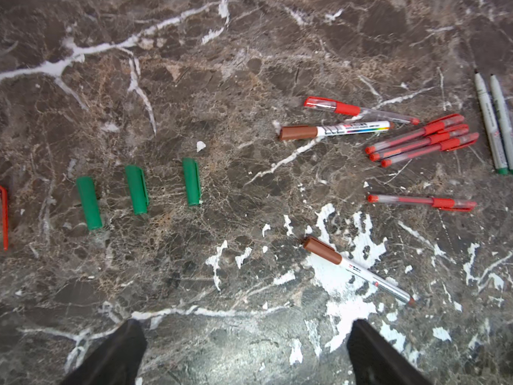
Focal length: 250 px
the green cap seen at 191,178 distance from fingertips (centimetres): 16.0
